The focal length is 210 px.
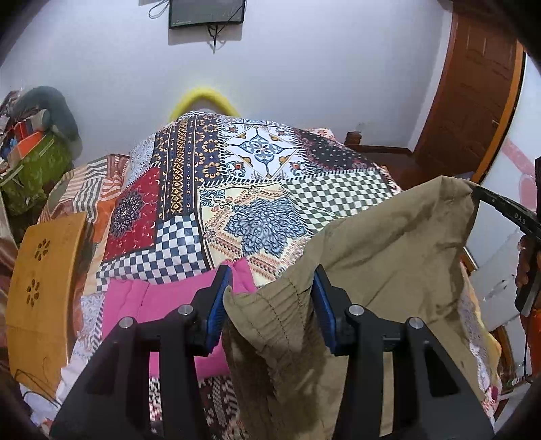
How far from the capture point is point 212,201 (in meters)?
0.38

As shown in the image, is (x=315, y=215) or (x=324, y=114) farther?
(x=324, y=114)

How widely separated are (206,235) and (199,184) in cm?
13.0

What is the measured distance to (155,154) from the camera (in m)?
0.44

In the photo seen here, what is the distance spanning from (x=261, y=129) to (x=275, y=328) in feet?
1.78

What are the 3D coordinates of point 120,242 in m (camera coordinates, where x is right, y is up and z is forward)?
(-0.306, -0.050, 0.337)

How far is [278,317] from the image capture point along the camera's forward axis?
0.10m

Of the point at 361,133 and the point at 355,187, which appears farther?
the point at 361,133

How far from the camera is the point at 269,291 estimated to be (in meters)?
0.11

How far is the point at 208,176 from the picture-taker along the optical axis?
16.66 inches

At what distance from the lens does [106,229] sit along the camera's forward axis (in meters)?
0.39

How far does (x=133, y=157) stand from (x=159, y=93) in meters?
0.75

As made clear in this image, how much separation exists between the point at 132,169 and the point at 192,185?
25.1cm

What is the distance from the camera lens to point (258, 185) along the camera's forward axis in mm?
431

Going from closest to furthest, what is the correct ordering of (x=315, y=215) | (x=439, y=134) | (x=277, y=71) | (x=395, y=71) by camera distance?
(x=315, y=215)
(x=277, y=71)
(x=395, y=71)
(x=439, y=134)

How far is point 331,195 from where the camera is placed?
1.437 feet

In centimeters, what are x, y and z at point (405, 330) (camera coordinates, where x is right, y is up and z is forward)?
(5.3, -4.5, 6.1)

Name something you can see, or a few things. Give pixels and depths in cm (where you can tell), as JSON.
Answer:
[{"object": "pink garment", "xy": [148, 311], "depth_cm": 25.1}, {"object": "wooden chair", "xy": [40, 288]}, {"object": "patchwork quilt", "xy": [256, 189], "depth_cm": 42.3}]
